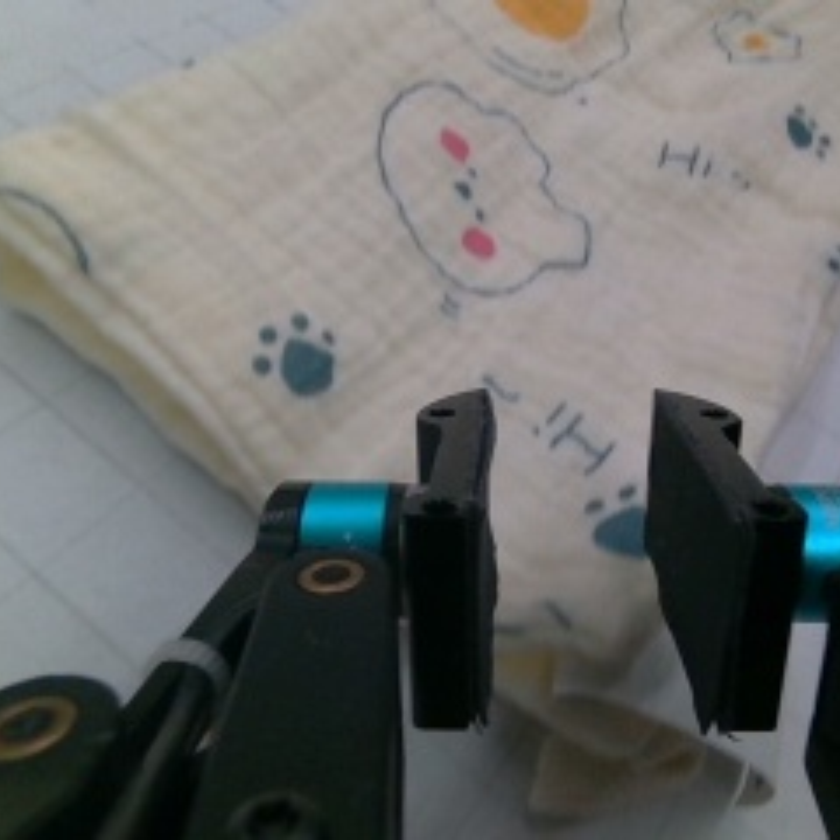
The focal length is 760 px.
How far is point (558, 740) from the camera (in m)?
0.114
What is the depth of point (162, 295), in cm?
13.0
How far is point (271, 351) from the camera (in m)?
0.134
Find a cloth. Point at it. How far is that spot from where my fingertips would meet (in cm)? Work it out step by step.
Where the fingertips would meet: at (562, 470), depth ≈ 11.4 cm
Cloth: at (544, 201), depth ≈ 17.8 cm
Ahead = object depth - fingertip depth = 17.8 - 11.4 = 6.4 cm
Right of the fingertips ≈ 0.1 cm
Down from the fingertips ≈ -5.9 cm
Total distance = √(ahead² + right² + down²) = √(6.4² + 0.1² + (-5.9)²) = 8.7 cm
